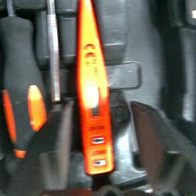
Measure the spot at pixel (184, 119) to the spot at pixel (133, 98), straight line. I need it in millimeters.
Roughly 39 mm in a straight line.
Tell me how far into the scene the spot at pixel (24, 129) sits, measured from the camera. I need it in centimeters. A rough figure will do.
Around 9 cm.
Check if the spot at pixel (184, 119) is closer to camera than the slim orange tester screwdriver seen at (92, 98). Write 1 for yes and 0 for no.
0
